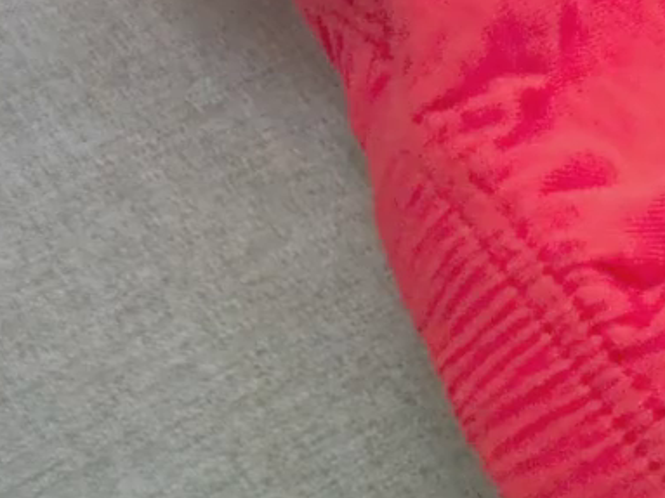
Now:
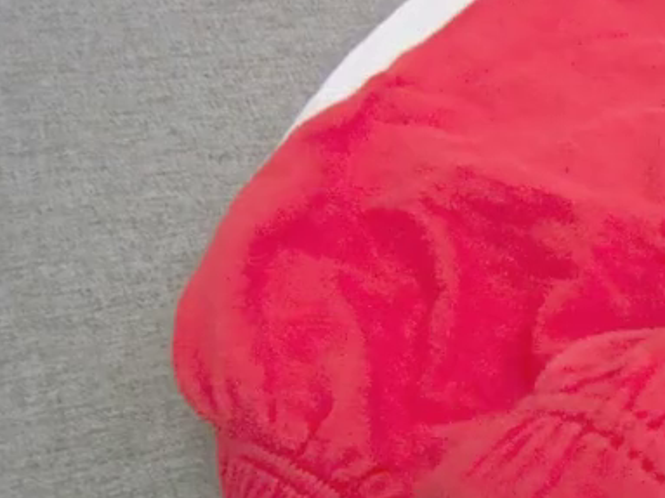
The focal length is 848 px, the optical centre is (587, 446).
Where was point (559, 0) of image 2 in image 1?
out of view
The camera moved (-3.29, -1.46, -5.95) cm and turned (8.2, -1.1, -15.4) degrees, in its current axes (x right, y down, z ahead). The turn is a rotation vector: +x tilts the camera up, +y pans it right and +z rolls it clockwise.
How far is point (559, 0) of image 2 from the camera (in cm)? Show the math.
In image 1: out of view, so can't triangulate
Estimated depth ≈ 25.5 cm
